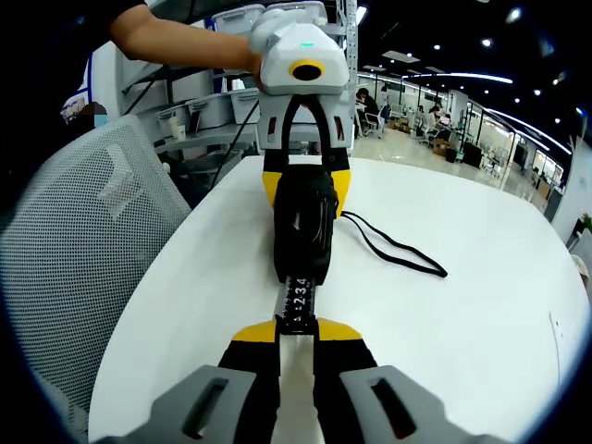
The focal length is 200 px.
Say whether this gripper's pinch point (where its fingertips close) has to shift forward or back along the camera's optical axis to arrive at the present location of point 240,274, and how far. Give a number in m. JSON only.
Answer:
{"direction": "forward", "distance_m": 0.053}

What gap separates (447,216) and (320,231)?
0.829 ft

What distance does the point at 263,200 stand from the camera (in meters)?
0.28

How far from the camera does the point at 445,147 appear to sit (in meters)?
3.29

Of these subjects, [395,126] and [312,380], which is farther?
[395,126]

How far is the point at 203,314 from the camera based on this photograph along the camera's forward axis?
0.14 meters

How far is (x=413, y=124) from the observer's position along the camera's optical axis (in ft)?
13.61

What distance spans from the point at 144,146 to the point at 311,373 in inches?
13.07

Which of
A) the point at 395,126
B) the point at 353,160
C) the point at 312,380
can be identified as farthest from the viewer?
the point at 395,126

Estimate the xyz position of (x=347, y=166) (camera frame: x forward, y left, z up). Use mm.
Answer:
(182, -47, 61)

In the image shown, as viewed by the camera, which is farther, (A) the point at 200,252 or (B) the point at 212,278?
(A) the point at 200,252

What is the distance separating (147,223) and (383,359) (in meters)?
0.30

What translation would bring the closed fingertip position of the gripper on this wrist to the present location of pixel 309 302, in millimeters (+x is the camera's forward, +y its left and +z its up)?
(3, -3, 11)

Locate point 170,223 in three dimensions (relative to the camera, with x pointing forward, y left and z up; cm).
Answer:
(24.4, 19.0, 0.9)

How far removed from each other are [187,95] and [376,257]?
2.25 m

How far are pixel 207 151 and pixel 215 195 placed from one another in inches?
82.25

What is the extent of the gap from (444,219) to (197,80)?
2428 millimetres

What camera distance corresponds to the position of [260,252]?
0.661 feet

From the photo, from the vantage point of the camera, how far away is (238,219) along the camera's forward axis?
0.803 ft

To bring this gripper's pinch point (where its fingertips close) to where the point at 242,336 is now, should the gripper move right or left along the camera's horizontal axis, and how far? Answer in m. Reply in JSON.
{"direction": "left", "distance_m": 0.032}

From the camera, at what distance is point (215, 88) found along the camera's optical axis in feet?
6.05

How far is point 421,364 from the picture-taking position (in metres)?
0.10

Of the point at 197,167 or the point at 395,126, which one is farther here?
the point at 395,126

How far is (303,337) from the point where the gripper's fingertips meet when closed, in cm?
2.0

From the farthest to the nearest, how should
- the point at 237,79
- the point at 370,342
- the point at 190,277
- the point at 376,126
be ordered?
the point at 376,126 → the point at 237,79 → the point at 190,277 → the point at 370,342

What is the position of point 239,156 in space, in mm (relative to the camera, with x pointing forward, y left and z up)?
(1406, 472, 567)

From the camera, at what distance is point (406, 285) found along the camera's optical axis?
163mm
